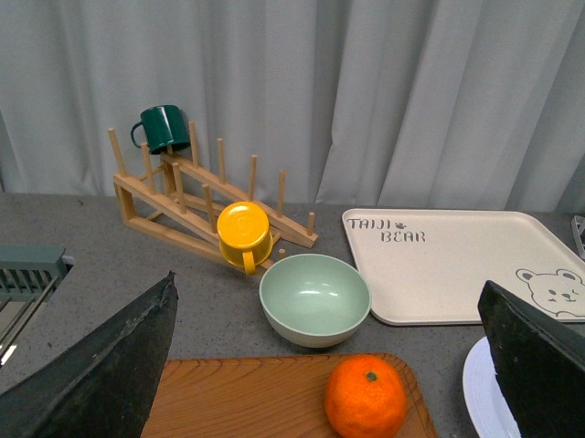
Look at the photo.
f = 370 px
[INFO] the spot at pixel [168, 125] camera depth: 24.5 inches.
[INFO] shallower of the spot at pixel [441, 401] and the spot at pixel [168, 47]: The spot at pixel [441, 401].
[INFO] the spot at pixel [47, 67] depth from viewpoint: 23.4 inches.
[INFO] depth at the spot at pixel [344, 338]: 16.0 inches.
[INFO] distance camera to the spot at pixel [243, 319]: 18.7 inches.
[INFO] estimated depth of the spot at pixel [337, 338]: 15.7 inches.
